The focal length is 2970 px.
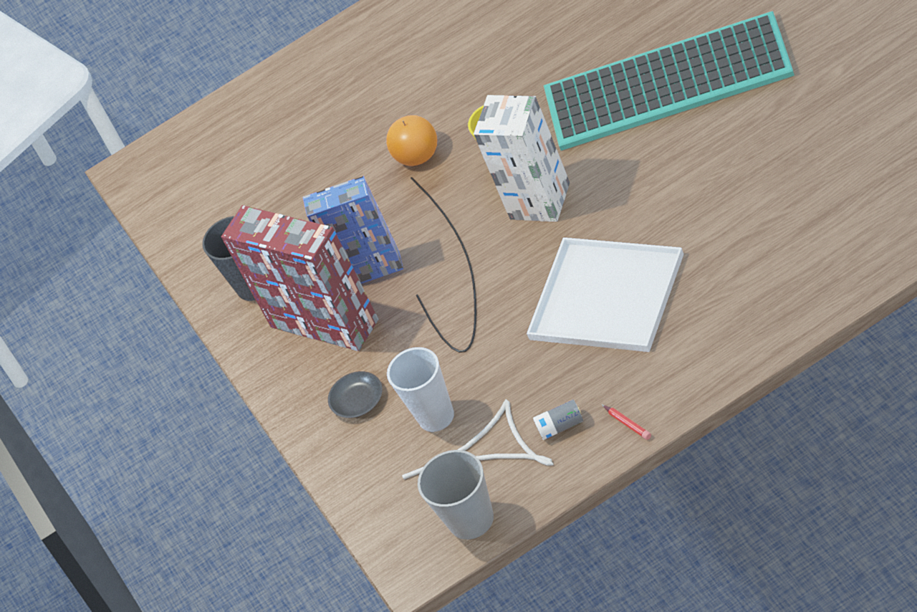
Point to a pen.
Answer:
(627, 422)

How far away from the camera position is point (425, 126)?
14.402 ft

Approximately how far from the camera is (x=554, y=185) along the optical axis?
4.263 metres

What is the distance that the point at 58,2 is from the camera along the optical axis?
6.006m

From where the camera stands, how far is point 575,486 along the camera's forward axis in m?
3.980

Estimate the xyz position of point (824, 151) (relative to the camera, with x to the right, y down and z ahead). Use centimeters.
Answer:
(52.1, -21.9, 421.8)

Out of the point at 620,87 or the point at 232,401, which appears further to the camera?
the point at 232,401

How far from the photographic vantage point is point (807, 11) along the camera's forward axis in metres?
4.396

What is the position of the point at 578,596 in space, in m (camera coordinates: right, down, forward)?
(0.192, 0.466, 4.755)

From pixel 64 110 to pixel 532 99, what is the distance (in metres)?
1.248

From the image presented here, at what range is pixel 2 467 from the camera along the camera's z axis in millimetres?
3574

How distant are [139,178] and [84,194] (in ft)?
3.562

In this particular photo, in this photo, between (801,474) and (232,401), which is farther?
(232,401)

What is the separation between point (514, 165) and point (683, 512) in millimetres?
851

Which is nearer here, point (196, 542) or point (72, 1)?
point (196, 542)

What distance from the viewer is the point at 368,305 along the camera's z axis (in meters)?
4.230

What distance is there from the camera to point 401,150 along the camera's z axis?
438.4cm

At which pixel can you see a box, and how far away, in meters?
(521,158), 4.179 meters

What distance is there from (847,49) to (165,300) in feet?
5.219
